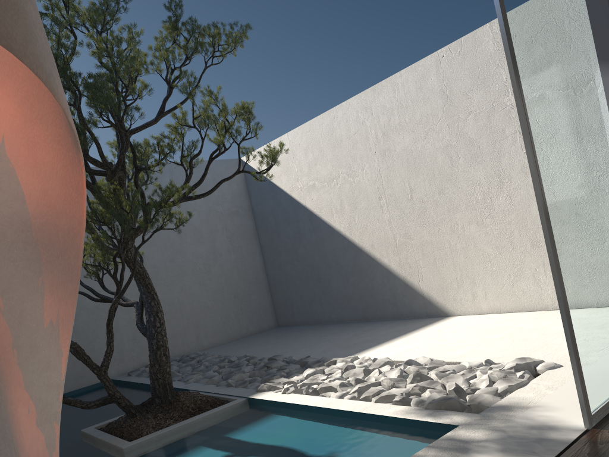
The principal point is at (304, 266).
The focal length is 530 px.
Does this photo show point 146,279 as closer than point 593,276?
No

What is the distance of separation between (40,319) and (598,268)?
2680mm

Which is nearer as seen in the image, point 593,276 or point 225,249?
point 593,276

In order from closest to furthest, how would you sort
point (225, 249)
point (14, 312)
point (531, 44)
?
1. point (14, 312)
2. point (531, 44)
3. point (225, 249)

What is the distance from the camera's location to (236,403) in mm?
4093

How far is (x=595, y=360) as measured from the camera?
2366 millimetres

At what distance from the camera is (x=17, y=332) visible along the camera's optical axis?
1.04 ft

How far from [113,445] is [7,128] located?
3804mm

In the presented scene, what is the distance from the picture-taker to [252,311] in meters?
8.17

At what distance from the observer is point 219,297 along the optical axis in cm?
785

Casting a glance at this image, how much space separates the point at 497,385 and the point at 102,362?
2709mm

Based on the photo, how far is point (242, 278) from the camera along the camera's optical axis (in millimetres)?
8136

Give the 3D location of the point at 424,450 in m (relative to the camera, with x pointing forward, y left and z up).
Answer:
(2.40, -0.55, -0.84)

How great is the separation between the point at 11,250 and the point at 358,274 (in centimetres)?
656

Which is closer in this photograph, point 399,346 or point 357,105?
point 399,346

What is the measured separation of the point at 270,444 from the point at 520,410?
4.56 ft

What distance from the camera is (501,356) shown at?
3715mm

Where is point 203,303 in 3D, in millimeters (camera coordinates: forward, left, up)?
(7672, 1479, -541)

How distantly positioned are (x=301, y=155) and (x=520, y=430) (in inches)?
216

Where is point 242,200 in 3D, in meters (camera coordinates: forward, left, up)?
(8.32, 0.97, 1.05)

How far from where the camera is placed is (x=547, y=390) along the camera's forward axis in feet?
9.28

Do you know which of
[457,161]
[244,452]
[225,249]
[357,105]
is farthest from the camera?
[225,249]

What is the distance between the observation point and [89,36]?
10.4 ft
